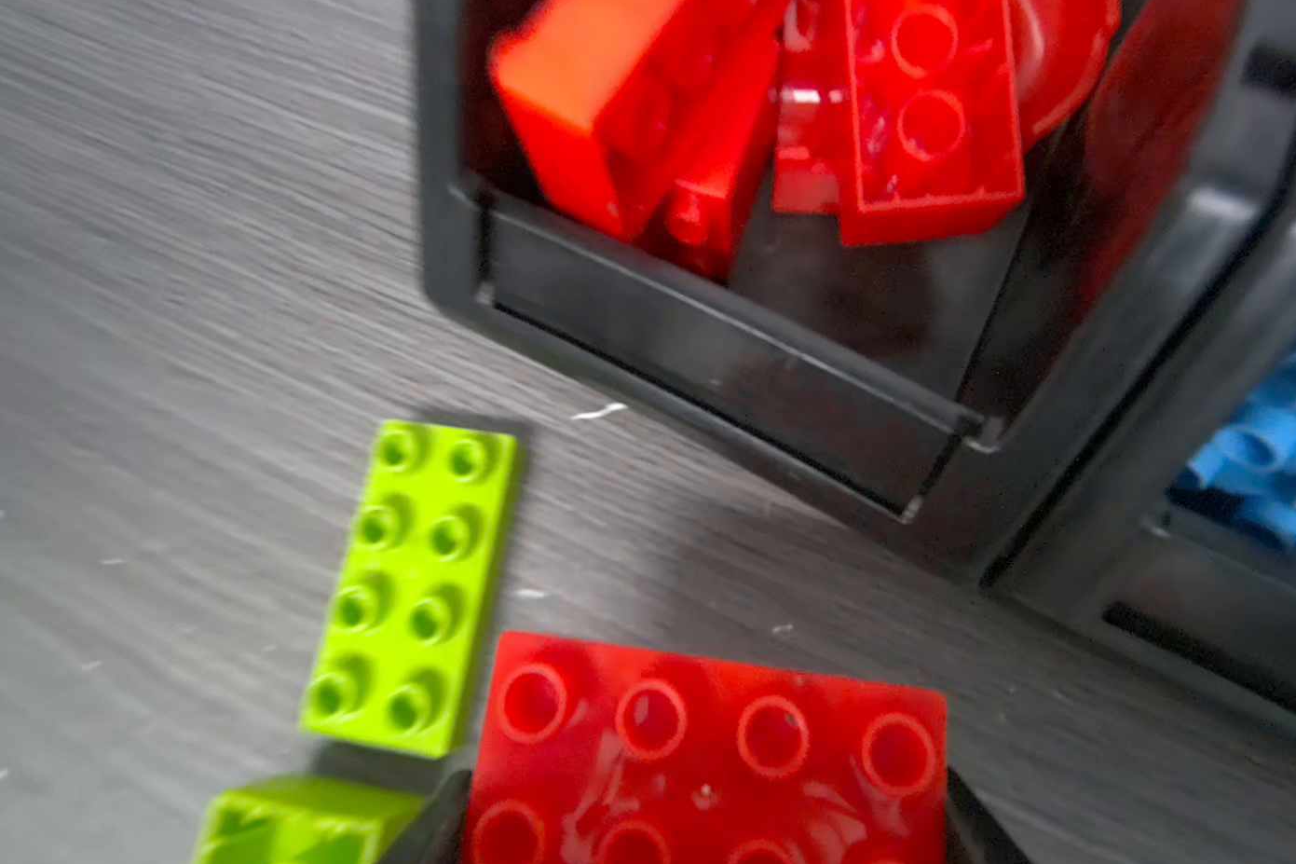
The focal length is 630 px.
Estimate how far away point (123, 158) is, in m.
0.18
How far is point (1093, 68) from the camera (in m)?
0.14
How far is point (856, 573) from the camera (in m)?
0.14
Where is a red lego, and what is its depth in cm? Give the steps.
Pixel: (710, 798)
Opposite edges: (478, 762), (943, 834)
Span in the image = sqrt((943 - 478)^2 + (834 - 762)^2) = 471 px
Real span: about 5.8 cm
Depth = focal length * real span / span in the image = 630 * 5.8 / 471 = 7.8 cm
